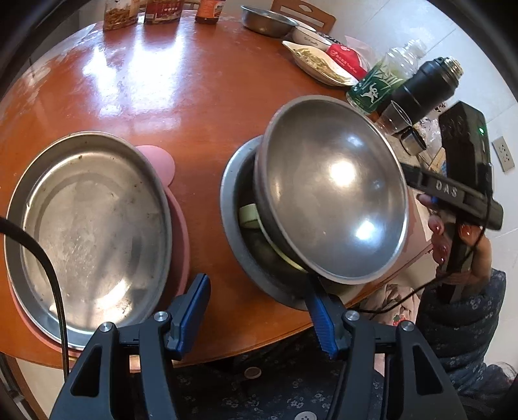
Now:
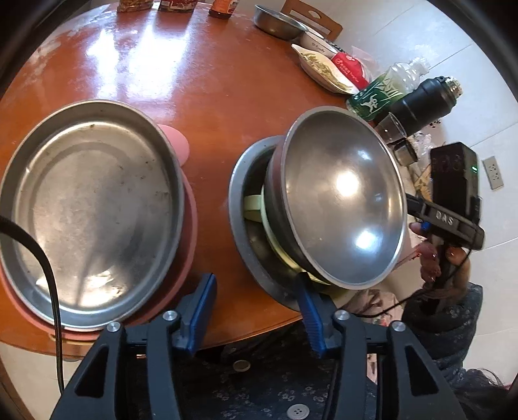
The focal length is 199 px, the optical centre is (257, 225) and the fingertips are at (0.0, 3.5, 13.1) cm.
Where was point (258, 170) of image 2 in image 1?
[248, 175]
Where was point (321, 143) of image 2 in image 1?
[310, 136]
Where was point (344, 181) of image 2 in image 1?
[339, 171]
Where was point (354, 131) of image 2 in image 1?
[343, 118]
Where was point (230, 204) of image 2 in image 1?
[222, 216]
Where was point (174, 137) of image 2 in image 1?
[157, 157]
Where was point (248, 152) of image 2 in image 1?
[234, 159]
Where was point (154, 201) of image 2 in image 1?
[146, 223]
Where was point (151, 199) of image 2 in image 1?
[143, 221]
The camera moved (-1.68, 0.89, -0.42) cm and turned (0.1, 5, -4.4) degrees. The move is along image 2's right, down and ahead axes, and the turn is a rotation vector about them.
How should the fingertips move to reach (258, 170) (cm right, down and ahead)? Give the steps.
Match in image 1: (248, 175)
Lens distortion: small
Without the rotation = (248, 175) rotated by (-0.1, -5, 4.4) degrees = (234, 174)
Disparity in x = 234 - 258 = -24 px
Pixels from centre = 234 - 257 = -23 px
Depth = (focal length * move right - pixels from centre * move ahead) / disparity = (199 * (-1.68) - (-23) * (-0.42)) / (-24) = (-334.32 - 9.66) / (-24) = -343.98 / (-24) = 14.3 cm
Right of the camera ~ 0.1 cm
Down from the camera ~ -4.1 cm
From the fingertips = (right, down, depth) - fingertips = (0.1, -4.1, 14.3) - (0.0, 3.5, 13.1) = (0.1, -7.6, 1.2) cm
Would closing now pinch that exact spot? no
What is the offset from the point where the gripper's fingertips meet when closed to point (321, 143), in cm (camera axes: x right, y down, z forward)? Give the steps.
Match in image 1: (310, 136)
Lens distortion: too large to triangulate
Depth by eye ~ 11.9 cm
Right of the camera ~ 4.3 cm
Down from the camera ~ -5.5 cm
From the fingertips = (right, down, depth) - fingertips = (4.3, -5.5, 11.9) - (0.0, 3.5, 13.1) = (4.3, -9.0, -1.2) cm
Would closing now pinch that exact spot? no
